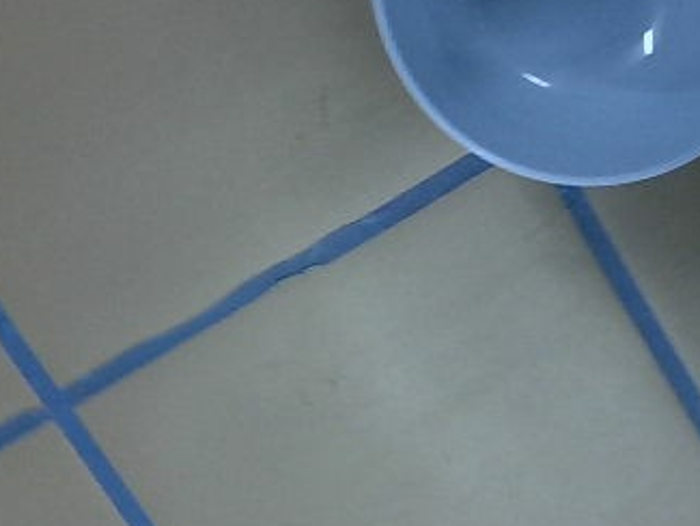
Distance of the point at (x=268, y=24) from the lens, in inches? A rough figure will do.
It's about 16 in away.

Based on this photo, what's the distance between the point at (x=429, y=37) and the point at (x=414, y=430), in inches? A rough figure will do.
roughly 7 in

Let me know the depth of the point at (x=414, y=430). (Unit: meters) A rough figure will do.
About 0.44 m.

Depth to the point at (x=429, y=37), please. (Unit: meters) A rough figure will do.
Roughly 0.36 m.

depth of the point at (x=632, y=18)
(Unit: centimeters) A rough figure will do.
Looks like 39 cm.

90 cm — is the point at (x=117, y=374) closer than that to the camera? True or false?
true

